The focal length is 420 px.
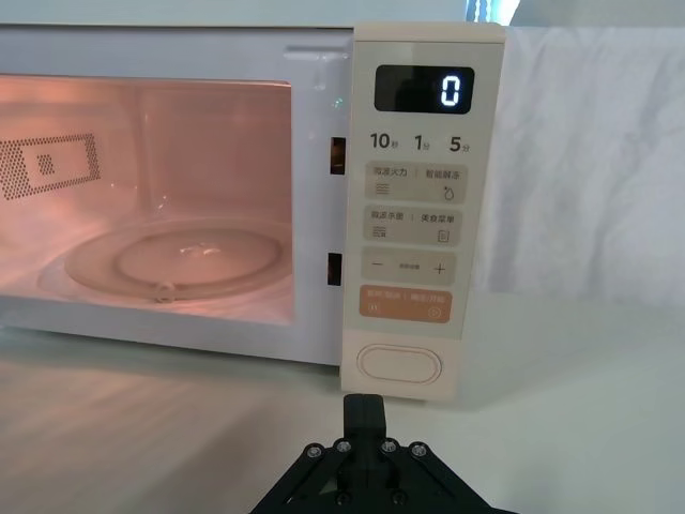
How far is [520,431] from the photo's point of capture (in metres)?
0.293

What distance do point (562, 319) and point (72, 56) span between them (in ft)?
1.572

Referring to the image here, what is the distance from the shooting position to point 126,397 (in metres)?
0.307

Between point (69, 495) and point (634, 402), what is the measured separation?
39.3 cm

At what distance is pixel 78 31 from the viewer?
0.794 ft

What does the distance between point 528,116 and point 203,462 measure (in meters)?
0.505

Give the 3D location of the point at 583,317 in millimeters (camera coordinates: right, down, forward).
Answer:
(262, 63, 453)

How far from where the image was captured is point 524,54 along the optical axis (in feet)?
1.606

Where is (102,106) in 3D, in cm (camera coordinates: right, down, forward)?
(-27.9, -17.8, 48.6)

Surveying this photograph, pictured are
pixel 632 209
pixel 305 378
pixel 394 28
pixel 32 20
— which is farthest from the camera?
pixel 632 209

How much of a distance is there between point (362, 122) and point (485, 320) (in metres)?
0.282

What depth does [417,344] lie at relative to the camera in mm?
282

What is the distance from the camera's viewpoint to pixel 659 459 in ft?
0.899

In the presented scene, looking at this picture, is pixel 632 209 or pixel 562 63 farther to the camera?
pixel 632 209

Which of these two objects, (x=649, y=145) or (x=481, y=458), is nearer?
(x=481, y=458)

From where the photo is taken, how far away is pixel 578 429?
29.6 centimetres

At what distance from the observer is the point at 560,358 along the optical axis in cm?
37.9
